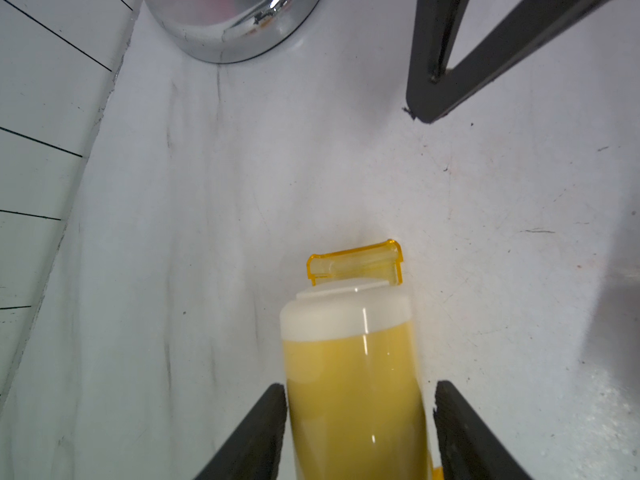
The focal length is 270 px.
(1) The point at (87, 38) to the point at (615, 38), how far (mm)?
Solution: 355
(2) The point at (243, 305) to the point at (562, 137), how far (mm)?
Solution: 203
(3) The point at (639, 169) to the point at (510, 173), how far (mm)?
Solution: 60
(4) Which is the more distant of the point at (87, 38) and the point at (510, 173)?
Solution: point at (87, 38)
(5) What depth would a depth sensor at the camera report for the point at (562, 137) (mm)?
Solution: 131
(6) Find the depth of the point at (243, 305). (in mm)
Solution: 175
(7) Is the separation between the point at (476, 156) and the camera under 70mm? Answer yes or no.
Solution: no
